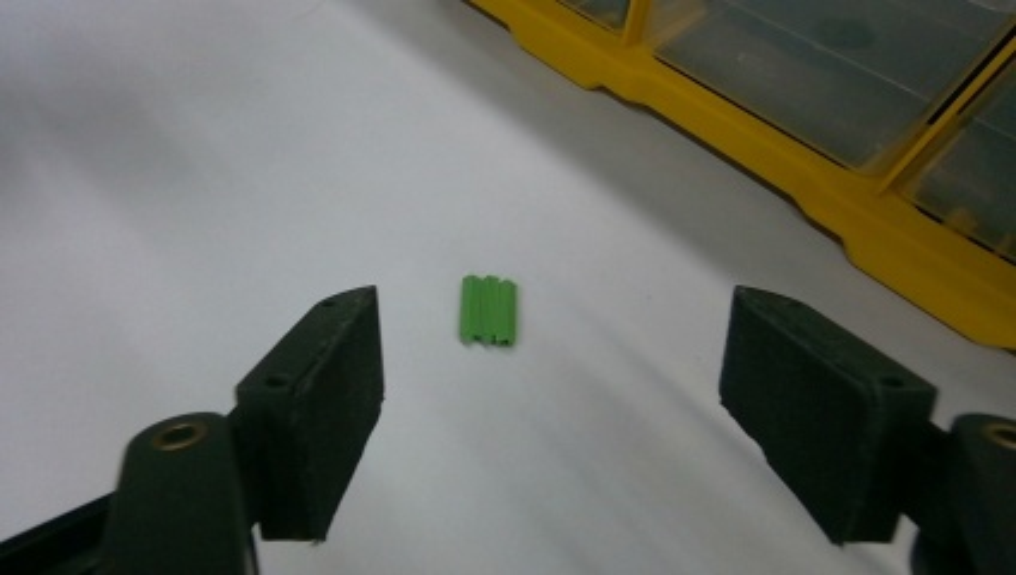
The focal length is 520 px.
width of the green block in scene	19 mm
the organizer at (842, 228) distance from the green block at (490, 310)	137 mm
